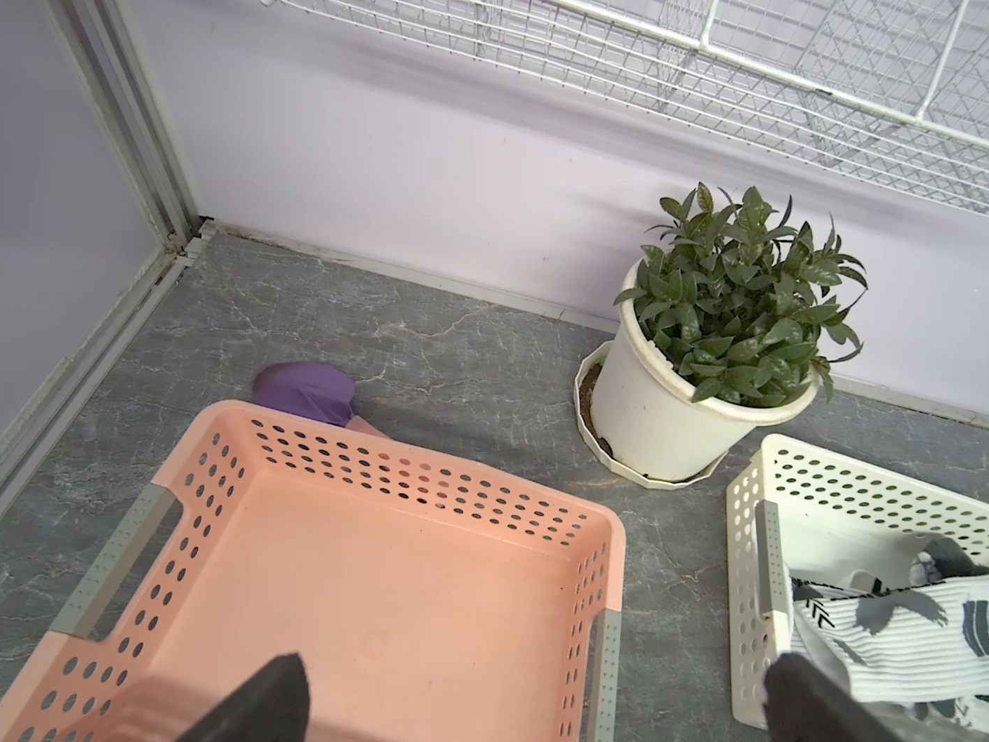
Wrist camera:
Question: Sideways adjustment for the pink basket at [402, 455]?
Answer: left by 0.088 m

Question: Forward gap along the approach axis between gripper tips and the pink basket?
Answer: roughly 0.225 m

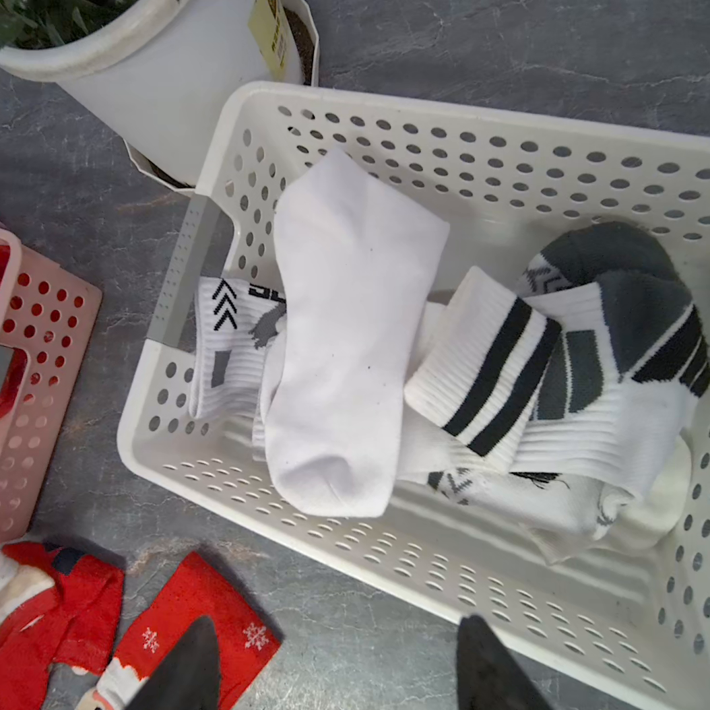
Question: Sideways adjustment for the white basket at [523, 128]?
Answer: right by 0.085 m

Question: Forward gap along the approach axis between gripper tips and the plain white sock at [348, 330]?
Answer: roughly 0.156 m

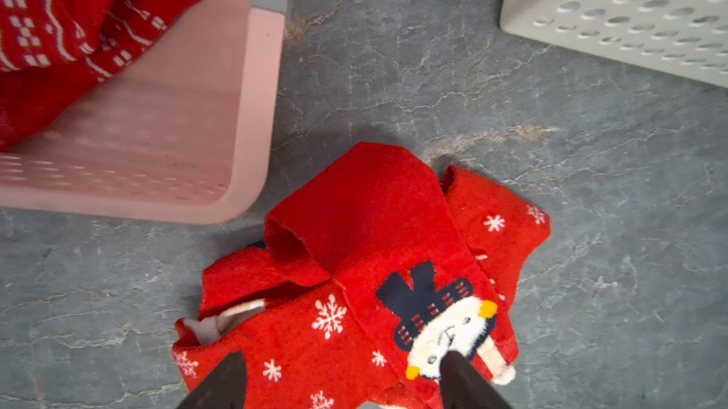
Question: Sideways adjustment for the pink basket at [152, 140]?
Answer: left by 0.106 m

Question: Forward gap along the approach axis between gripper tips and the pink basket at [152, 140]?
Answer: roughly 0.097 m

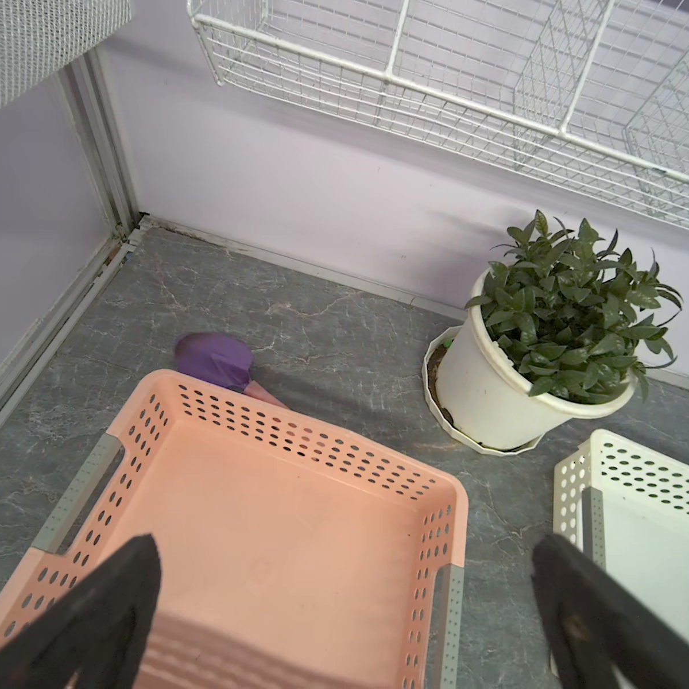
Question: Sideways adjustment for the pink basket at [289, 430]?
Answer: left by 0.045 m

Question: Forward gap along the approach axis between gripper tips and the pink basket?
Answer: roughly 0.226 m

